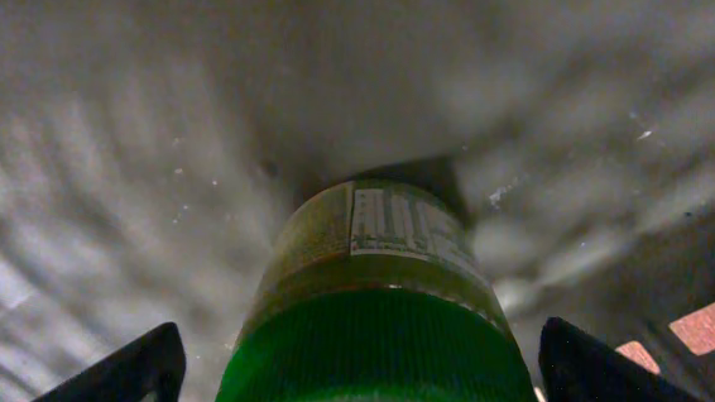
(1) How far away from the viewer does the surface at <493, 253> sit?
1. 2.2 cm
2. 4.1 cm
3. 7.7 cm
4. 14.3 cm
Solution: 4
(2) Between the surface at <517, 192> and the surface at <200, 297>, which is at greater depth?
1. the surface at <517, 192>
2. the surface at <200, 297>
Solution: 2
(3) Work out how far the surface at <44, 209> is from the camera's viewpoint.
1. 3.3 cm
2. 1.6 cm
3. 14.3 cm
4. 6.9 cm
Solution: 3
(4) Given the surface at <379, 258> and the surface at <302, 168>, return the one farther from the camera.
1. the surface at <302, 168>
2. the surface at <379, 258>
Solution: 1
